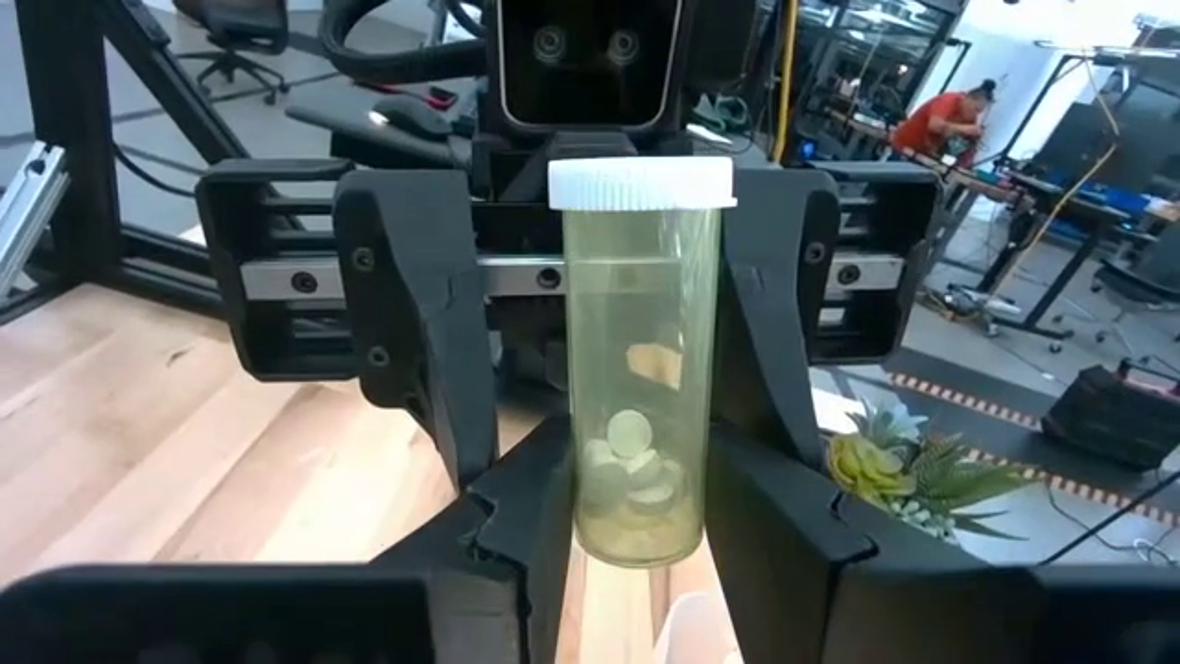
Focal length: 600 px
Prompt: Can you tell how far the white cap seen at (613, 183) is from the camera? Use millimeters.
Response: 79 mm.

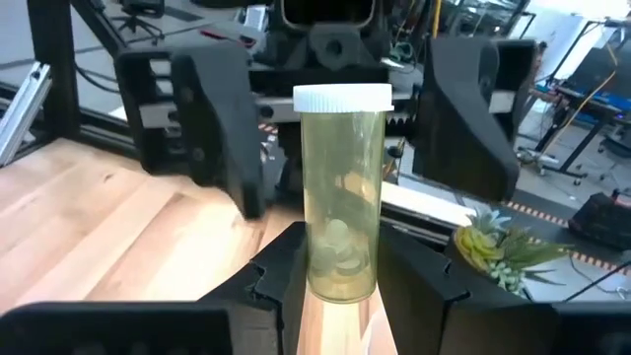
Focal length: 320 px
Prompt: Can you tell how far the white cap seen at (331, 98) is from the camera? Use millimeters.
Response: 78 mm.

